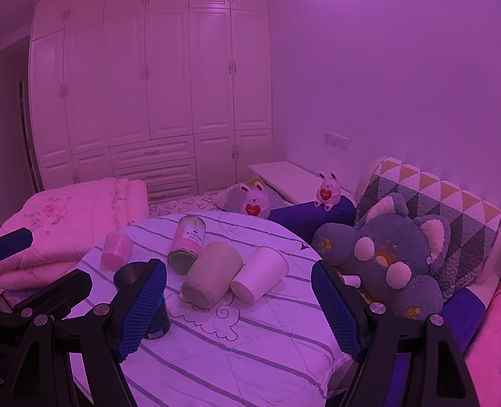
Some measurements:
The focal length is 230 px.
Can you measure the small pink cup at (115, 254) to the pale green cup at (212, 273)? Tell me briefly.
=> Best guess: 0.7 ft.
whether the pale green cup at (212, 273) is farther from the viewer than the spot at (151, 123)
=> No
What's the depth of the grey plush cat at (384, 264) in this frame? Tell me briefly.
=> Around 2.3 ft.
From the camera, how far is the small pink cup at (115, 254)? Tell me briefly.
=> 1.3 ft or so.
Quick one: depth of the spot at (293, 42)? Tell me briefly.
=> Around 5.2 ft.
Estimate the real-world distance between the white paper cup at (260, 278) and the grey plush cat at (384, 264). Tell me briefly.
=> Estimated: 1.9 ft.
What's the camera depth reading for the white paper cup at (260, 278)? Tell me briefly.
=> That's 1.2 ft.
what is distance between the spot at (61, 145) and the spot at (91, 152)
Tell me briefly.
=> Best guess: 1.1 ft.
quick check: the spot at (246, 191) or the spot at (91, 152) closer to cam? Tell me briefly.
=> That would be the spot at (246, 191).
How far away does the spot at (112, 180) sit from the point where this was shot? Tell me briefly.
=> Looks like 4.9 ft.
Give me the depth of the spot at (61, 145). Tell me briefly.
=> It's roughly 5.1 ft from the lens.
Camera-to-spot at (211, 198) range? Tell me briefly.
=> I'd estimate 5.8 ft.
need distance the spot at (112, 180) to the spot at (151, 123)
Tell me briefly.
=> My estimate is 2.1 ft.
